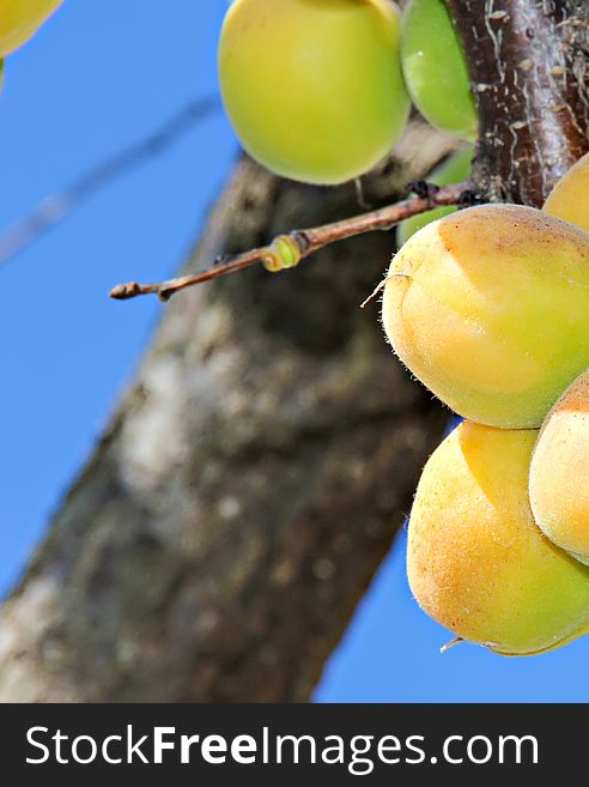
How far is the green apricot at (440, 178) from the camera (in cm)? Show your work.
Opposite edges: (463, 147), (401, 246)
True size ≈ 2.5 cm
Size in the image = √((463 − 401)² + (246 − 147)²) = 117 px
Focal length ≈ 3410 px
Depth = focal length × true size / size in the image = 3410 × 2.5 / 117 = 72.9 cm
